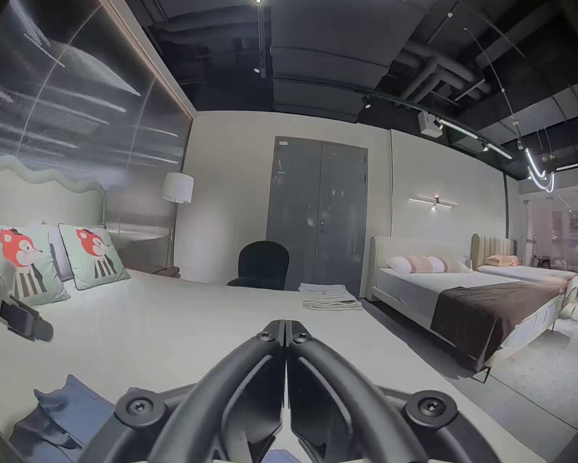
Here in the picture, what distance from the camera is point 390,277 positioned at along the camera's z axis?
7.593 ft

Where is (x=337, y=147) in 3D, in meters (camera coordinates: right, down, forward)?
(0.732, -1.272, 2.946)

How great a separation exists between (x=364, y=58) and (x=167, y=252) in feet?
11.073

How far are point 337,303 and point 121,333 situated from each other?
0.945 meters

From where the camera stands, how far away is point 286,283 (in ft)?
9.409

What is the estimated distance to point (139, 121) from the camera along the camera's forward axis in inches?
63.40

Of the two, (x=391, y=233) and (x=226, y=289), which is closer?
(x=226, y=289)

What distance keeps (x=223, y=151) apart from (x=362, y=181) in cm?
212.5

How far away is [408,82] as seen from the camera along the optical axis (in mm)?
2502

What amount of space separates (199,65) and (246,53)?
90.8 centimetres

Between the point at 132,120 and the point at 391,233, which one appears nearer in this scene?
the point at 132,120

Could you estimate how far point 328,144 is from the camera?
115.71 inches

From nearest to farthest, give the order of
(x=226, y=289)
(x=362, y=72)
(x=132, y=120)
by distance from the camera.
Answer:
(x=226, y=289)
(x=132, y=120)
(x=362, y=72)

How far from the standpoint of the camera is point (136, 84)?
1.377 m

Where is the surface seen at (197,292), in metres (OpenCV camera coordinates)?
(-0.511, 0.337, 1.059)

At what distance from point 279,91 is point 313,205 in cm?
166.9

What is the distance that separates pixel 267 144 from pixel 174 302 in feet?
8.533

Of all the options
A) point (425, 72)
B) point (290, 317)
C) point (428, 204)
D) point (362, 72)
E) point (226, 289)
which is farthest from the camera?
point (428, 204)

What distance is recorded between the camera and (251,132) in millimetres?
2867

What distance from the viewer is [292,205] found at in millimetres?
2893

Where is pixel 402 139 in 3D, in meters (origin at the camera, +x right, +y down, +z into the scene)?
(1.940, -1.563, 2.992)

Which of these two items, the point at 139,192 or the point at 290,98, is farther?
the point at 290,98

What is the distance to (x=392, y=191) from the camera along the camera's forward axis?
2974 mm
